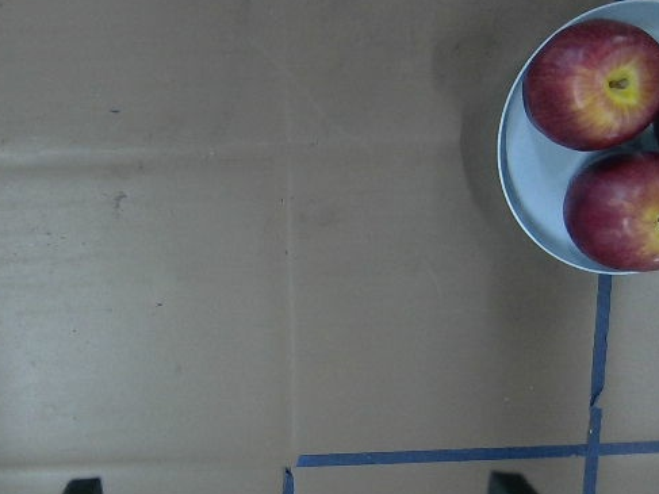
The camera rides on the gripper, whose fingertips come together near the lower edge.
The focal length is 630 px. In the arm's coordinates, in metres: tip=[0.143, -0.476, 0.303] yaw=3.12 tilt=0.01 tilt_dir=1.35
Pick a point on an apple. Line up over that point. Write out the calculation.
Apple: at (596, 84)
Spot straight below the gripper: (263, 295)
Gap right in the image ~ 0.195 m
Gap up in the image ~ 0.134 m
Image right, in the arm's axes = (cos(yaw), sin(yaw)) = (cos(3.12), sin(3.12)) = (-1.000, 0.022)
Image up, in the arm's axes = (-sin(yaw), cos(yaw)) = (-0.022, -1.000)
Move = gap right * image right + gap up * image up = 0.195 * (-1.000, 0.022) + 0.134 * (-0.022, -1.000) = (-0.198, -0.130) m
Goal = tip + move = (0.143, -0.476) + (-0.198, -0.130) = (-0.055, -0.606) m
Length of the move = sqrt((-0.198)**2 + (-0.130)**2) = 0.237 m
Already lined up (within 0.02 m)? 0.237 >= 0.02, so no
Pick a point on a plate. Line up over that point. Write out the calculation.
Plate: at (537, 168)
Spot straight below the gripper: (263, 295)
Gap right in the image ~ 0.192 m
Gap up in the image ~ 0.088 m
Image right, in the arm's axes = (cos(yaw), sin(yaw)) = (cos(3.12), sin(3.12)) = (-1.000, 0.022)
Image up, in the arm's axes = (-sin(yaw), cos(yaw)) = (-0.022, -1.000)
Move = gap right * image right + gap up * image up = 0.192 * (-1.000, 0.022) + 0.088 * (-0.022, -1.000) = (-0.194, -0.084) m
Goal = tip + move = (0.143, -0.476) + (-0.194, -0.084) = (-0.051, -0.560) m
Length of the move = sqrt((-0.194)**2 + (-0.084)**2) = 0.211 m
Already lined up (within 0.02 m)? 0.211 >= 0.02, so no
